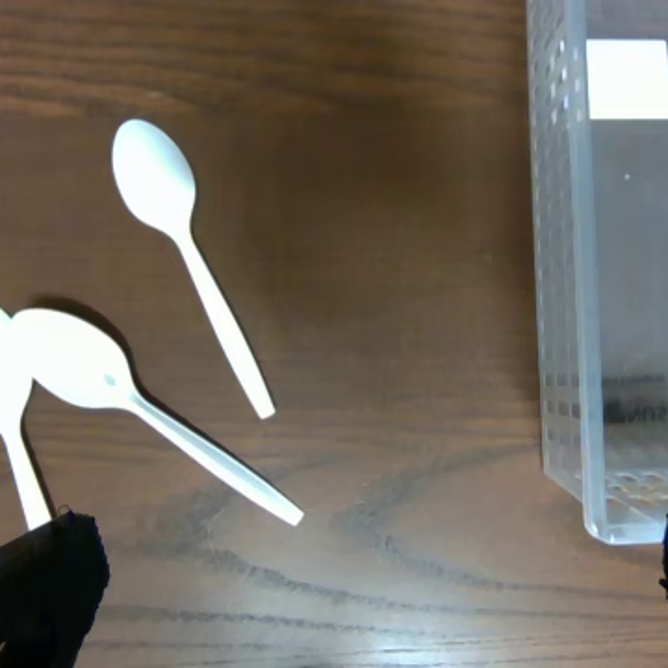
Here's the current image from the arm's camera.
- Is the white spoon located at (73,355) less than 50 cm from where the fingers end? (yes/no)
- Yes
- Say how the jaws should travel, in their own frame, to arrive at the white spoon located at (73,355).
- Left: 15.0 cm, down: 6.8 cm and forward: 19.0 cm
